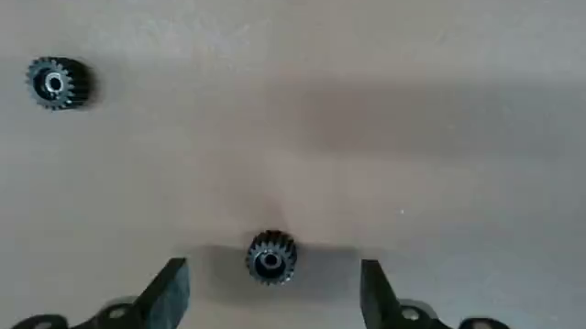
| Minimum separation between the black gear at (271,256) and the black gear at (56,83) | 3.6 in |
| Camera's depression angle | 75° |
